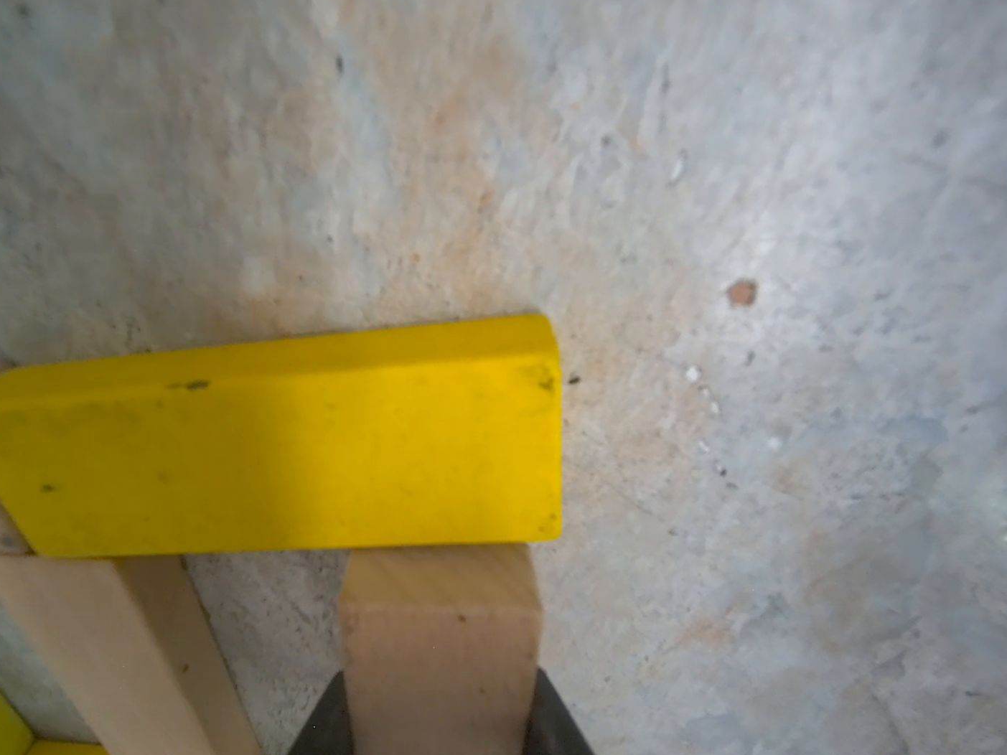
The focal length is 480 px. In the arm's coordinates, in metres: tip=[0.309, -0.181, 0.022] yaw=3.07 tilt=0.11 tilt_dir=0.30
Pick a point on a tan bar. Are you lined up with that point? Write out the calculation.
Tan bar: at (441, 654)
Spot straight below the gripper: (442, 682)
Gap right in the picture ≈ 0.001 m
Gap up in the picture ≈ 0.024 m
Picture right, in the arm's axes = (cos(yaw), sin(yaw)) = (cos(3.07), sin(3.07)) = (-0.997, 0.072)
Picture up, in the arm's axes = (-sin(yaw), cos(yaw)) = (-0.072, -0.997)
Move = gap right × picture right + gap up × picture up = 0.001 × (-0.997, 0.072) + 0.024 × (-0.072, -0.997) = (-0.003, -0.024) m
Target = tip + move = (0.309, -0.181) + (-0.003, -0.024) = (0.306, -0.205) m
Length of the move = √((-0.003)² + (-0.024)²) = 0.024 m
Lined up (within 0.02 m)? 0.024 ≥ 0.02, so no
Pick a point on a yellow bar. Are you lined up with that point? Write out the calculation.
Yellow bar: at (258, 438)
Spot straight below the gripper: (442, 682)
Gap right in the picture ≈ -0.025 m
Gap up in the picture ≈ 0.054 m
Picture right, in the arm's axes = (cos(yaw), sin(yaw)) = (cos(3.07), sin(3.07)) = (-0.997, 0.072)
Picture up, in the arm's axes = (-sin(yaw), cos(yaw)) = (-0.072, -0.997)
Move = gap right × picture right + gap up × picture up = -0.025 × (-0.997, 0.072) + 0.054 × (-0.072, -0.997) = (0.021, -0.056) m
Target = tip + move = (0.309, -0.181) + (0.021, -0.056) = (0.330, -0.237) m
Length of the move = √(0.021² + (-0.056)²) = 0.060 m
Lined up (within 0.02 m)? 0.060 ≥ 0.02, so no
